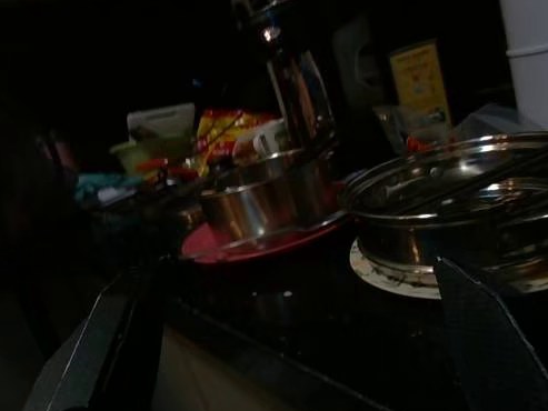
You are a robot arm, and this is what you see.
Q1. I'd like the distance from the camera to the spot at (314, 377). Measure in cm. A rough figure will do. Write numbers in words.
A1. twenty-five centimetres

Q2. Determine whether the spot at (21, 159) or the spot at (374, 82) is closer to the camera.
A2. the spot at (374, 82)

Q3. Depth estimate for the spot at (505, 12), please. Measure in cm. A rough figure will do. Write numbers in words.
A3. forty-six centimetres

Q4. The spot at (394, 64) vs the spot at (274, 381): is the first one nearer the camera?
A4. no

